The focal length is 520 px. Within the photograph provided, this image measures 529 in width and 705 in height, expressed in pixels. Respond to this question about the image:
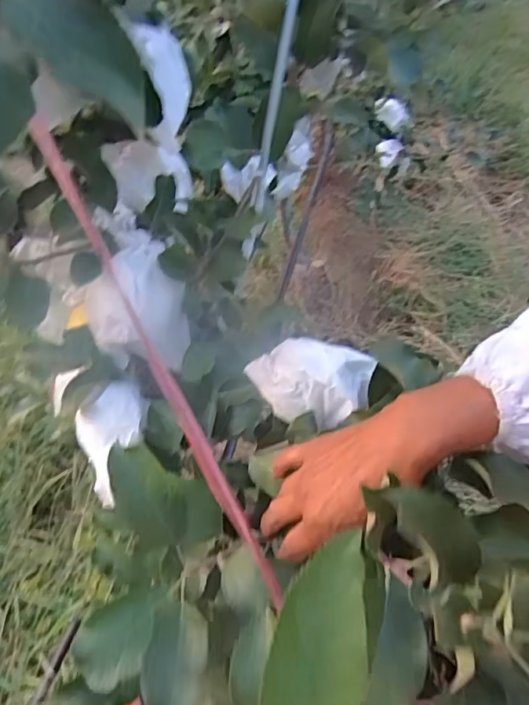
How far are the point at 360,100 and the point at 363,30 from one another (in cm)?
77.4

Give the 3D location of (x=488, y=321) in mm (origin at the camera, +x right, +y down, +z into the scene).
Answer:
(688, -95, 1595)

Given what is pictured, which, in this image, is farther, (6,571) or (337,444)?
(6,571)

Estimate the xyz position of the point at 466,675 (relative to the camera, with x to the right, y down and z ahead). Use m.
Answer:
(0.078, 0.125, 0.201)

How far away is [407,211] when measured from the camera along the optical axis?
6.756 ft

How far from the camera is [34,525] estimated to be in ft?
3.867

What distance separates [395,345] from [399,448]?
103 millimetres

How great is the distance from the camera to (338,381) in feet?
1.394

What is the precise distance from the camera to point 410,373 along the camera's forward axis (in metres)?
0.397

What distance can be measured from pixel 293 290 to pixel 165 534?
1175 mm

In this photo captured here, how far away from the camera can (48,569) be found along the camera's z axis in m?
1.097

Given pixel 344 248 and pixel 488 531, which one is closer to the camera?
pixel 488 531

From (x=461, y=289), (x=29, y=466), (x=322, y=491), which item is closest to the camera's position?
(x=322, y=491)

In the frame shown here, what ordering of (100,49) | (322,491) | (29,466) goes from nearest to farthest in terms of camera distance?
(100,49) < (322,491) < (29,466)

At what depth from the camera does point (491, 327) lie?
1.596m

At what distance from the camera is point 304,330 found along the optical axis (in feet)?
4.745

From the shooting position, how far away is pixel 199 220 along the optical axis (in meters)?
0.456

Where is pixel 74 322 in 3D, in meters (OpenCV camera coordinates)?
(-0.196, -0.031, 0.538)

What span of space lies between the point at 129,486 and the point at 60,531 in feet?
3.223

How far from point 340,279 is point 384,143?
16.57 inches

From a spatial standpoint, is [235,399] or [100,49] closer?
[100,49]

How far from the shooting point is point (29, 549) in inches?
45.06

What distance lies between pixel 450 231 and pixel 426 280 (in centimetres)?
31.2
